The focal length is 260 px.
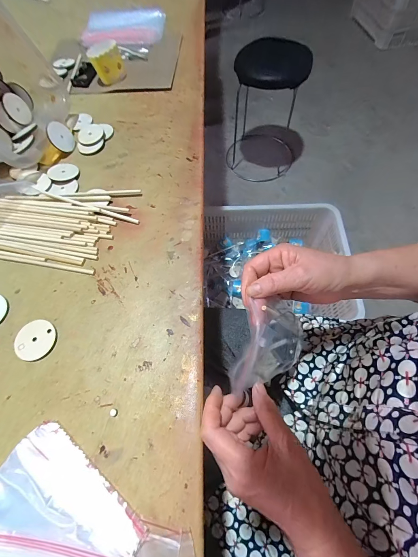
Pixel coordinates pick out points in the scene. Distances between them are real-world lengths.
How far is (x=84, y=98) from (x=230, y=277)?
667mm

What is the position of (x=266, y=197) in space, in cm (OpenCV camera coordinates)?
(28.5, -40.4, 130.7)

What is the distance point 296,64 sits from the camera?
0.831 m

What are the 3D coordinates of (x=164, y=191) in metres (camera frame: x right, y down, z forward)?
(-0.064, -0.125, 0.379)

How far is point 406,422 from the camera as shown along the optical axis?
22.4 cm

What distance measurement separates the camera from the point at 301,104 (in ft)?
4.517

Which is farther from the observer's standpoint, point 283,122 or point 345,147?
point 283,122

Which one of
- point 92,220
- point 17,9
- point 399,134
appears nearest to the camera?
point 92,220

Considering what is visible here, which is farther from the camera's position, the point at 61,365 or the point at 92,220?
the point at 92,220

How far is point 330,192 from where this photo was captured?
136.3 cm

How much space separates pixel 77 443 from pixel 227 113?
153.6cm

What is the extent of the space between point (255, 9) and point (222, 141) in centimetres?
65.8

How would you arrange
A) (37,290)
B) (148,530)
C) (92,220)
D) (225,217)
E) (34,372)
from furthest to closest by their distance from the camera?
1. (225,217)
2. (92,220)
3. (37,290)
4. (34,372)
5. (148,530)

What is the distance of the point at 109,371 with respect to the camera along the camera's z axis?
10.86 inches

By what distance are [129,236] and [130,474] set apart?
0.262 m

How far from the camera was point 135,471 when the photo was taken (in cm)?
23.6

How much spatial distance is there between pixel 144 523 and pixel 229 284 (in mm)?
739

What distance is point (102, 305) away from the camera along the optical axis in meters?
0.308

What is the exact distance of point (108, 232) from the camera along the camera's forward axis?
351mm

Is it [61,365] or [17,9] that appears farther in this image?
[17,9]

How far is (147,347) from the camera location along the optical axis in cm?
28.6

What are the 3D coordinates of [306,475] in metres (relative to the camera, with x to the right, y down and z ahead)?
(0.085, 0.171, 0.229)

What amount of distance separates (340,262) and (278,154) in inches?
51.49
